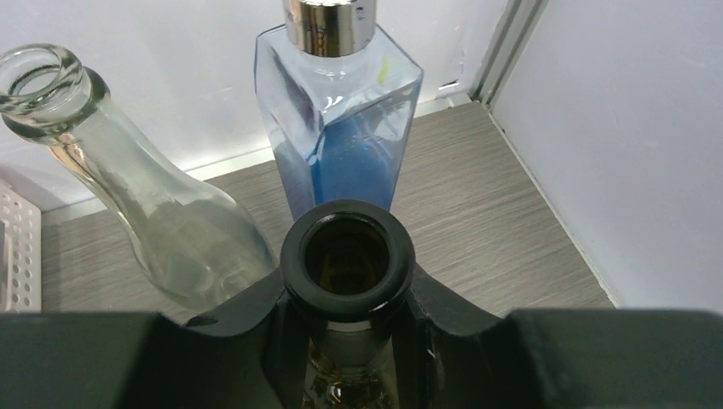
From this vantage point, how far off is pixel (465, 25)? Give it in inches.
roughly 16.8 inches
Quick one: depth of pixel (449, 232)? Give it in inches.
roughly 16.6 inches
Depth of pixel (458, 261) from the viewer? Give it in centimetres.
roughly 40.6 centimetres
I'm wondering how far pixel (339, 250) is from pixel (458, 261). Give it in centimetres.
roughly 32.1 centimetres
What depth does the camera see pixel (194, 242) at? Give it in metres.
roughly 0.212 metres
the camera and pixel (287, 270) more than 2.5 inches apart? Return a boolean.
true
